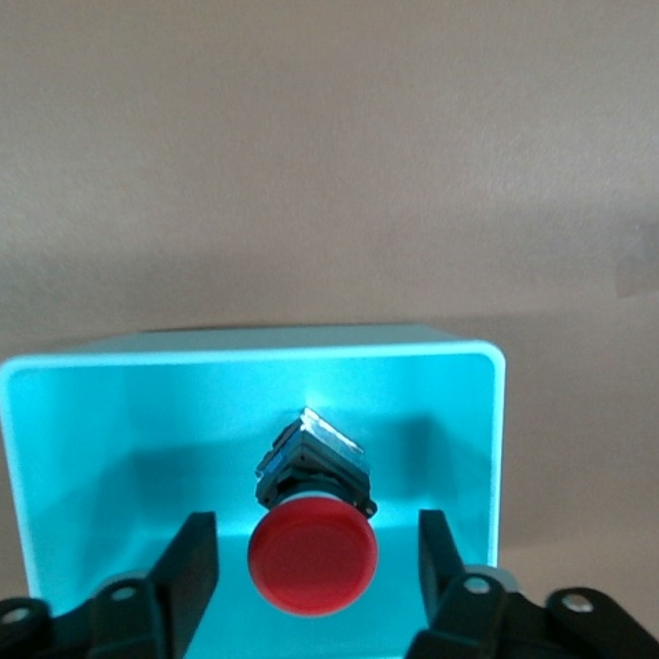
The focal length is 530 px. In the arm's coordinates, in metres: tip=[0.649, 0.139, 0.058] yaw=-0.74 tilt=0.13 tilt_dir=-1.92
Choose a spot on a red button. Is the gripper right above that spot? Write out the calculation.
Red button: pixel (312, 556)
Where the gripper would land: (318, 536)
Gap right in the image ≈ -0.002 m
Gap up in the image ≈ 0.005 m (measured in the arm's xy plane; from this camera angle, the point appears below the landing spot)
Image right, in the arm's axes = (cos(yaw), sin(yaw)) = (cos(-0.74), sin(-0.74)) = (0.738, -0.674)
Image up, in the arm's axes = (-sin(yaw), cos(yaw)) = (0.674, 0.738)
Move = gap right · image right + gap up · image up = -0.002 · (0.738, -0.674) + 0.005 · (0.674, 0.738) = (0.002, 0.005) m
New position = tip + move = (0.649, 0.139) + (0.002, 0.005) = (0.651, 0.144) m
Length of the move = √(0.002² + 0.005²) = 0.005 m
Lined up (within 0.02 m)? 0.005 < 0.02, so yes
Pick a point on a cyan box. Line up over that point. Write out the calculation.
Cyan box: pixel (253, 354)
Where the gripper would land: (318, 536)
Gap right in the image ≈ -0.016 m
Gap up in the image ≈ 0.059 m
Image right, in the arm's axes = (cos(yaw), sin(yaw)) = (cos(-0.74), sin(-0.74)) = (0.738, -0.674)
Image up, in the arm's axes = (-sin(yaw), cos(yaw)) = (0.674, 0.738)
Move = gap right · image right + gap up · image up = -0.016 · (0.738, -0.674) + 0.059 · (0.674, 0.738) = (0.028, 0.054) m
New position = tip + move = (0.649, 0.139) + (0.028, 0.054) = (0.677, 0.193) m
Length of the move = √(0.028² + 0.054²) = 0.061 m
Lined up to begin with (within 0.02 m)? 0.061 ≥ 0.02, so no
